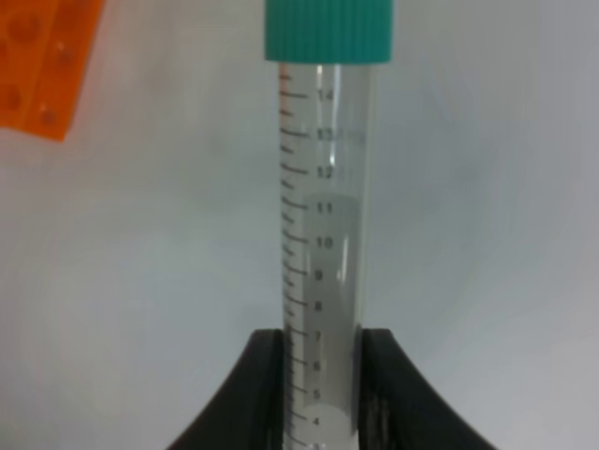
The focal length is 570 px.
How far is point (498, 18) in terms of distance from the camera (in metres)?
0.332

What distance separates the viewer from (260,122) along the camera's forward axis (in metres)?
0.333

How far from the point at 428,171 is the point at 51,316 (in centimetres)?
23.3

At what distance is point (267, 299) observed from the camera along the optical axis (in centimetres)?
33.0

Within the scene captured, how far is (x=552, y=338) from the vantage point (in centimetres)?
32.7

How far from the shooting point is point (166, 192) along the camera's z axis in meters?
0.333

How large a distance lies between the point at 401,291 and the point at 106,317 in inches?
6.73

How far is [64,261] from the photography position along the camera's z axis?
0.333 meters

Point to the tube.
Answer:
(323, 234)

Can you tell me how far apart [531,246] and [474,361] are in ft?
0.241

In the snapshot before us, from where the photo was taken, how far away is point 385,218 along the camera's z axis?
0.330 metres

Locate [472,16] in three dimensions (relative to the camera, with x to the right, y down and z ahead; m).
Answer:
(0.098, -0.121, 0.332)

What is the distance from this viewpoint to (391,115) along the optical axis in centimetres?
33.1

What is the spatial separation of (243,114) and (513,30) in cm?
16.3

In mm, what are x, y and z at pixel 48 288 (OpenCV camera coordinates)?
(-146, 36, 333)
